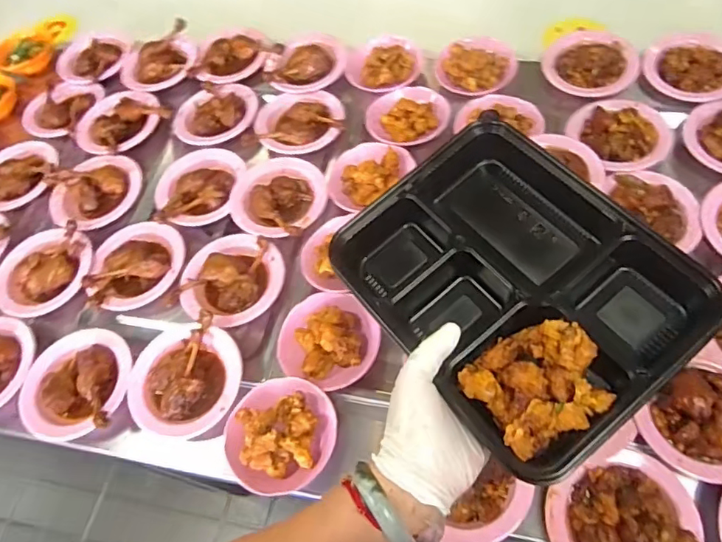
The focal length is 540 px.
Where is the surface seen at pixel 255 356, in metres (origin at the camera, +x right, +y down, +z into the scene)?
(-0.144, 0.117, 0.753)

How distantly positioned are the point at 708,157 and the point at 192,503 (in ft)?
4.623

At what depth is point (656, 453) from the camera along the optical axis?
54.8 centimetres

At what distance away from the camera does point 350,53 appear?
0.943 m

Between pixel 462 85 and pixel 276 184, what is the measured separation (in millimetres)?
343

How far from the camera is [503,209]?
50.1 cm

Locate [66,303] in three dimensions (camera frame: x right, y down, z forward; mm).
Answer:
(-426, 47, 813)

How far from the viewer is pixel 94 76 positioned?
1.040m

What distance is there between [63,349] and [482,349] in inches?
23.12

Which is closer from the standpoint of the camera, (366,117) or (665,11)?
(366,117)

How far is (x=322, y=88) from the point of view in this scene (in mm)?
925

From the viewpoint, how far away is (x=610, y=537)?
50.5cm

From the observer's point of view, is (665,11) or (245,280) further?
(665,11)

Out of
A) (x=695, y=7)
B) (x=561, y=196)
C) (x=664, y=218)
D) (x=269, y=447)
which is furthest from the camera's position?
(x=695, y=7)

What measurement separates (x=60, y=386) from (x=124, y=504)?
87.6 cm

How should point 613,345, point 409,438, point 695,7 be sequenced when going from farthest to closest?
point 695,7
point 613,345
point 409,438

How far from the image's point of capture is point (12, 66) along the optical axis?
110.1 cm

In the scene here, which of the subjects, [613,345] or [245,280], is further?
[245,280]

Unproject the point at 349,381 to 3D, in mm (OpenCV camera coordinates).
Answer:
(-14, 138, 678)

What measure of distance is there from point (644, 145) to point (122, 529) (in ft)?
4.872

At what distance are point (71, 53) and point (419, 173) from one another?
3.031 ft

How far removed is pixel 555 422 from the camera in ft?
1.238

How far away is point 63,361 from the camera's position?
29.11 inches
